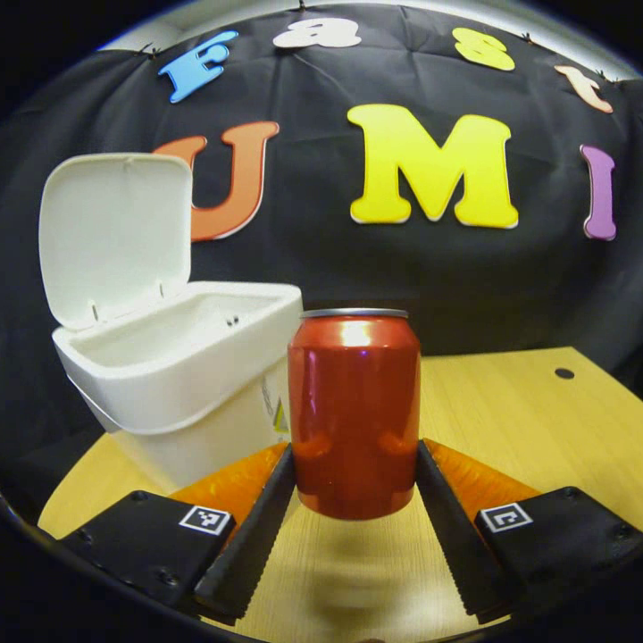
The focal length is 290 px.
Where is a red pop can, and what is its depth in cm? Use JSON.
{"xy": [352, 351], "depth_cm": 10.4}
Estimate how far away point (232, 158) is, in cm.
43.2
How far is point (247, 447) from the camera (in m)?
0.18
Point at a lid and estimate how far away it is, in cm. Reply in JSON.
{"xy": [134, 244], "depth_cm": 22.3}
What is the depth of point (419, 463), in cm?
11.9
